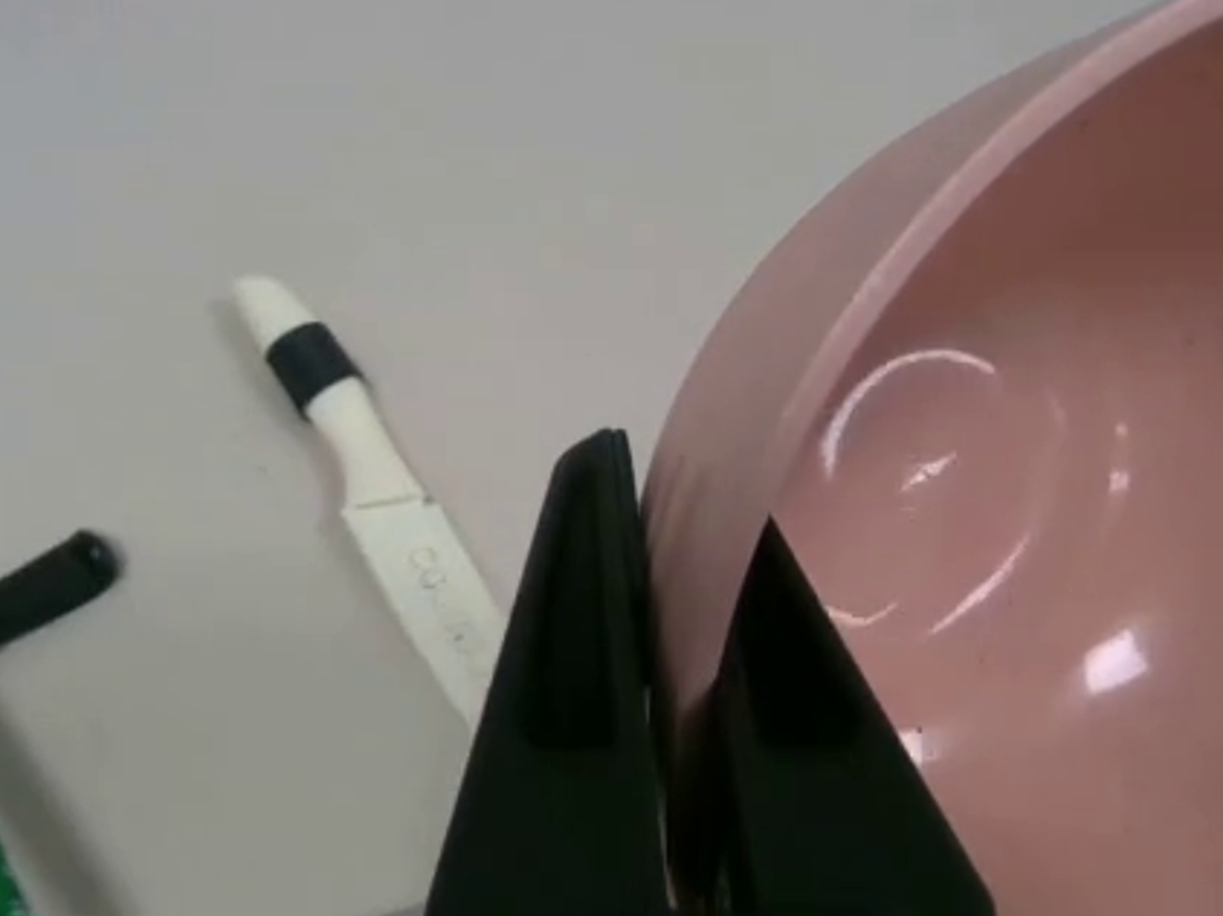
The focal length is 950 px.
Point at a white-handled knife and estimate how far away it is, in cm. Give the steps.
Location: (369, 500)
Edges: (339, 516), (410, 472)
Size in the image = sqrt((410 - 339)^2 + (516 - 472)^2) = 84 px
True size ≈ 2.5 cm
Distance from the camera = focal length * true size / size in the image = 950 * 2.5 / 84 = 28.3 cm
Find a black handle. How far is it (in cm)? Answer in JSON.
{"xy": [24, 595], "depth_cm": 25.9}
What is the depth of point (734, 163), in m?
0.402
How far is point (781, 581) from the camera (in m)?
0.090
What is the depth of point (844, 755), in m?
0.075
